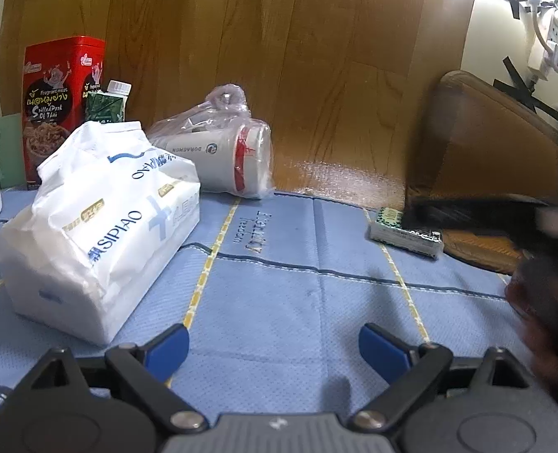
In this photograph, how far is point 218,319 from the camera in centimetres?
16.7

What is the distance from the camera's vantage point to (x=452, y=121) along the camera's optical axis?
370 millimetres

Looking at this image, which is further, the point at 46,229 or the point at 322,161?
the point at 322,161

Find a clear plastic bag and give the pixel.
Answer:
(225, 158)

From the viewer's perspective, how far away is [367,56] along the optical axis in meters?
0.357

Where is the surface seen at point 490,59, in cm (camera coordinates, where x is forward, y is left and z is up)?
(34.5, -32.6, 27.0)

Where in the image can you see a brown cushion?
(490, 149)

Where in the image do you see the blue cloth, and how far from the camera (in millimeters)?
(291, 286), 206 millimeters

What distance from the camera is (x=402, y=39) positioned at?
341 mm

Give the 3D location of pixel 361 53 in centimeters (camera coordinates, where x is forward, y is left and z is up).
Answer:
(35.4, -10.9, 23.3)

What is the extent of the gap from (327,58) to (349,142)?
0.400 ft

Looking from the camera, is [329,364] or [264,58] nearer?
[329,364]

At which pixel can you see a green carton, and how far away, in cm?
[108,103], 27.4 cm

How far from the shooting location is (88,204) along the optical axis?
138 mm

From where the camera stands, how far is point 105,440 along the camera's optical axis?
4.4 cm

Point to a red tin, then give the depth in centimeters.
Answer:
(58, 108), 25.6 centimeters

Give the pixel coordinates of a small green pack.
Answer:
(405, 233)

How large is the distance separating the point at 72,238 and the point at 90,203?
2.6 cm

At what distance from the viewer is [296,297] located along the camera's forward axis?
0.645ft

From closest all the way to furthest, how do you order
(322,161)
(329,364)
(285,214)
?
(329,364)
(285,214)
(322,161)

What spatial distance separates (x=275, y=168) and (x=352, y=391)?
31.2 cm

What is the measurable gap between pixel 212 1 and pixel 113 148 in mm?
282

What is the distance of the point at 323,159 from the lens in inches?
16.39
